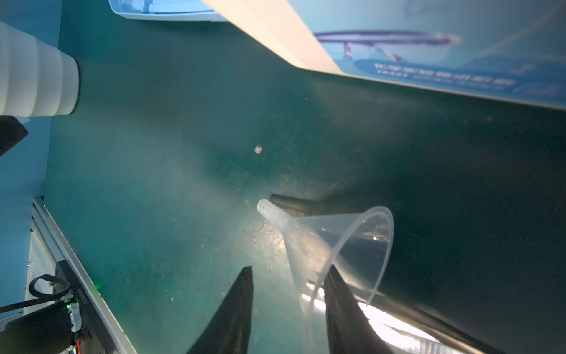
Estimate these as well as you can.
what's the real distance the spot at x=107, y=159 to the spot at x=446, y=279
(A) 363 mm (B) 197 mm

A

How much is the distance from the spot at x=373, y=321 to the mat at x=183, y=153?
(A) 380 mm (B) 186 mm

B

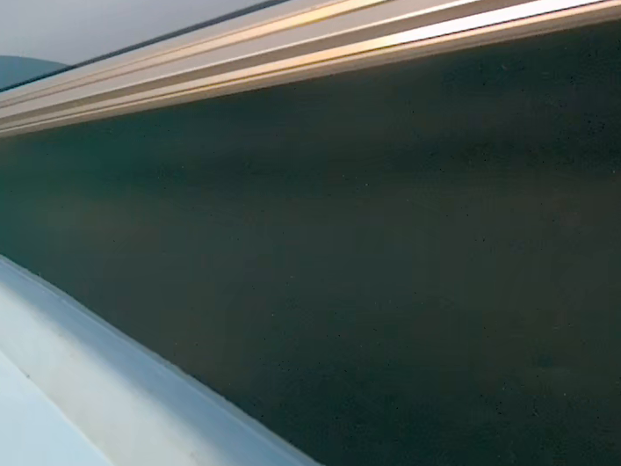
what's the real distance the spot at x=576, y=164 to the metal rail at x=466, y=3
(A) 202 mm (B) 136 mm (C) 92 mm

C

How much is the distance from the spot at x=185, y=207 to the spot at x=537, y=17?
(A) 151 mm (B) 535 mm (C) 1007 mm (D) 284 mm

D

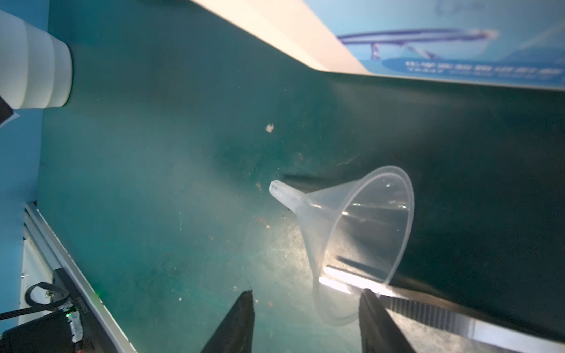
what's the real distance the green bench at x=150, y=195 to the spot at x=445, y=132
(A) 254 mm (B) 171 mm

A

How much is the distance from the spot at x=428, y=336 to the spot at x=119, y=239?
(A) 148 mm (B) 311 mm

B

